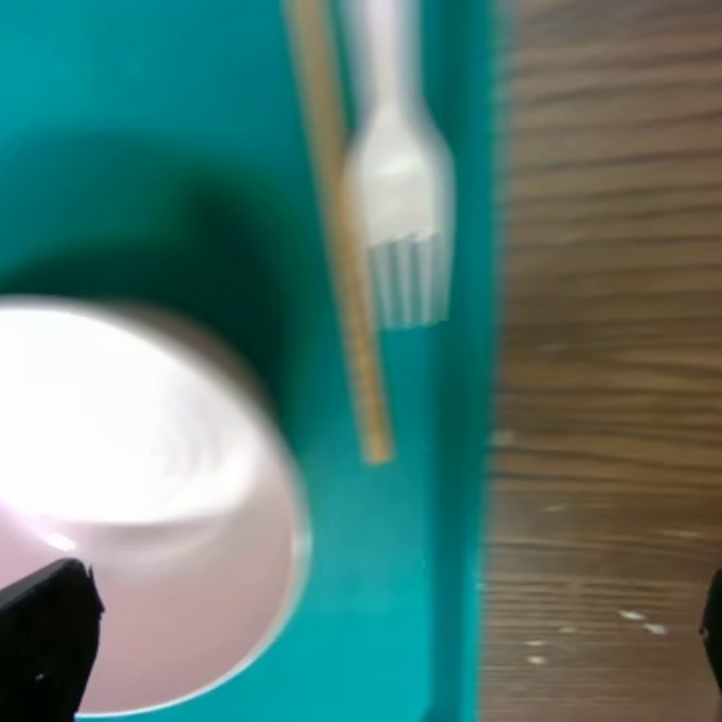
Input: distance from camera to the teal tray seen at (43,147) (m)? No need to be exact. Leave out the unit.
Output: 0.17
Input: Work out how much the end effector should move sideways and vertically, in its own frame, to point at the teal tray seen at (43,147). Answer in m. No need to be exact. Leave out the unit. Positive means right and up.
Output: (-0.10, 0.05)
